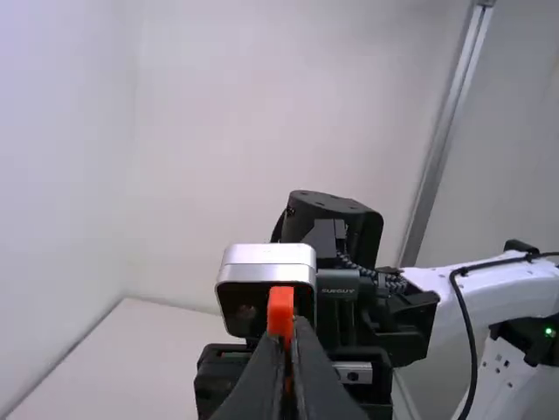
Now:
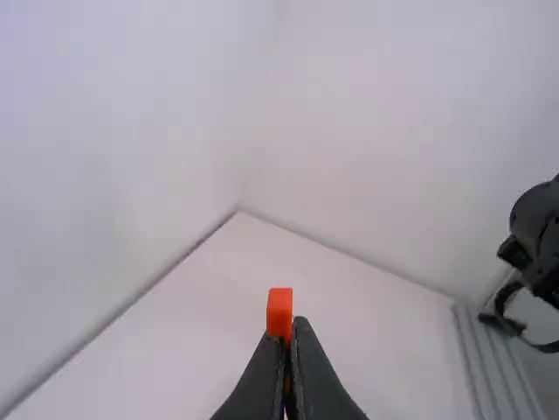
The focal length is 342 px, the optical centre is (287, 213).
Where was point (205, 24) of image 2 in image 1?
[30, 134]
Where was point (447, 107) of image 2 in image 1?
[297, 169]
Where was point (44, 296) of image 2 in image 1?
out of view
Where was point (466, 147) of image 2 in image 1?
hidden
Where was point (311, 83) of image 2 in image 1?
[172, 164]
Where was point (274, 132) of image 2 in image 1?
[145, 214]
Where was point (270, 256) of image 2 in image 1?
[157, 343]
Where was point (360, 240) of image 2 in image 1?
hidden
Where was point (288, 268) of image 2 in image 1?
[178, 350]
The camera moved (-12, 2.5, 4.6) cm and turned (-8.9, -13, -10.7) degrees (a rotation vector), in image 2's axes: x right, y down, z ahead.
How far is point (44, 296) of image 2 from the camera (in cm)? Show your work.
Same point in image 1: out of view, so can't triangulate
Depth ~ 44.5 cm
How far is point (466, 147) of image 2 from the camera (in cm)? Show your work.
Same point in image 1: hidden, so can't triangulate
Depth ~ 81.9 cm
